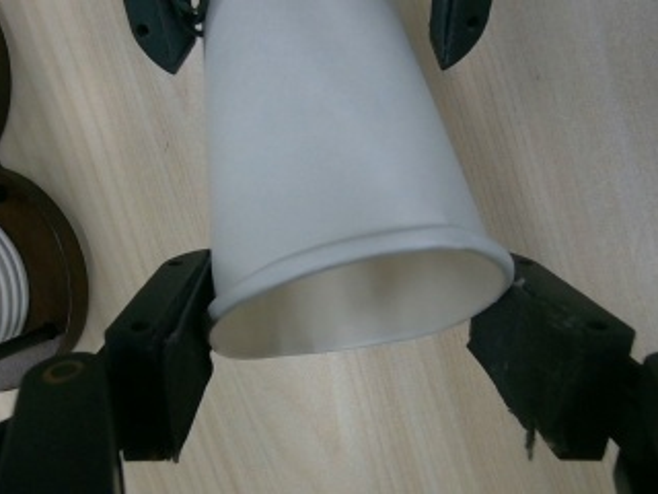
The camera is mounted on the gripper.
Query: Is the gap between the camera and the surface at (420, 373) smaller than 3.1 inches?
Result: No.
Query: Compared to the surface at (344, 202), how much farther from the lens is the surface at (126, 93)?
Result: 4.7 inches.
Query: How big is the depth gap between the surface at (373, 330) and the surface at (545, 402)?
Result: 1.1 inches.
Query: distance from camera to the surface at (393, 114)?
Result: 2.9 inches.
